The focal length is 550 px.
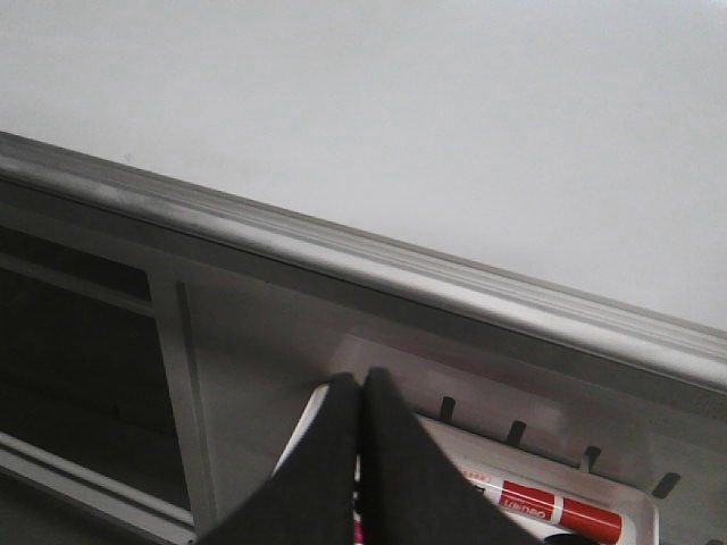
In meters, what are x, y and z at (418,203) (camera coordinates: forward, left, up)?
(0.229, -0.021, 0.023)

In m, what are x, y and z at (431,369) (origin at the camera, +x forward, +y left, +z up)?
(0.314, -0.036, -0.062)

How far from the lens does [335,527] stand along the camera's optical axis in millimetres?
63

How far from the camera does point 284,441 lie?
1.319ft

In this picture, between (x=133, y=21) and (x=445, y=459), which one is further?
(x=133, y=21)

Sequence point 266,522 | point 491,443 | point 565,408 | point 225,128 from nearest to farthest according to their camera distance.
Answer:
point 266,522 < point 225,128 < point 565,408 < point 491,443

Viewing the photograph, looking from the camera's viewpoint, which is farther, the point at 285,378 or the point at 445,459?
the point at 285,378

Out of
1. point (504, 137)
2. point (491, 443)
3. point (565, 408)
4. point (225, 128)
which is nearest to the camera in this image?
point (504, 137)

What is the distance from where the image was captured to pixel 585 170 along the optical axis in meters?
0.218

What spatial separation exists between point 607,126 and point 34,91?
0.259m

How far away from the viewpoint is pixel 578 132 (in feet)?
0.719

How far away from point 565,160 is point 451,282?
0.214 ft

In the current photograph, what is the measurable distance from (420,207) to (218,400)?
0.242 m

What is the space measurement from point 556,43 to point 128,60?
18.9cm

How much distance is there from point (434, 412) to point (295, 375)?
90mm

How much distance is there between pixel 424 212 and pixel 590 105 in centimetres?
7.6

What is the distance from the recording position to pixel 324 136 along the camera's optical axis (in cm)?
23.8

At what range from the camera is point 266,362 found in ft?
1.164

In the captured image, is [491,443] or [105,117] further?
[491,443]

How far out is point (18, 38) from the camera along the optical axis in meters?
0.272

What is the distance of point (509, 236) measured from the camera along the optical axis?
22.1 cm

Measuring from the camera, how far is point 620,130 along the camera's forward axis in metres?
0.216

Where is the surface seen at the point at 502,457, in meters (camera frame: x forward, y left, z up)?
(0.335, -0.081, -0.118)
